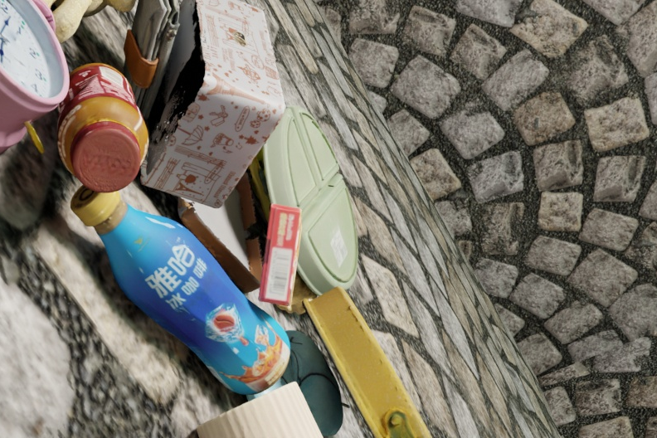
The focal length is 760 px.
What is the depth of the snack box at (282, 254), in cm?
64.5
